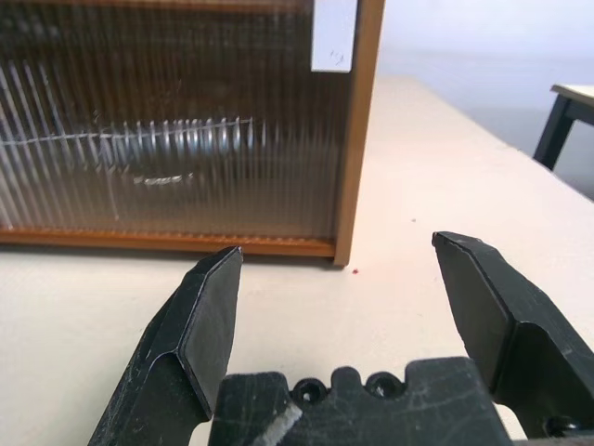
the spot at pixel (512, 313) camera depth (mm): 67
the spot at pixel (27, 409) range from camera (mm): 148
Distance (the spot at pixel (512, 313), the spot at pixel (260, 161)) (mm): 155
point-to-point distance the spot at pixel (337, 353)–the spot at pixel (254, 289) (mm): 62
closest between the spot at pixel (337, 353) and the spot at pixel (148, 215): spot at pixel (337, 353)
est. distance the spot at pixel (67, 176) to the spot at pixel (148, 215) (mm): 50
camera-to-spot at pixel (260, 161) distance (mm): 202
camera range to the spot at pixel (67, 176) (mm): 209
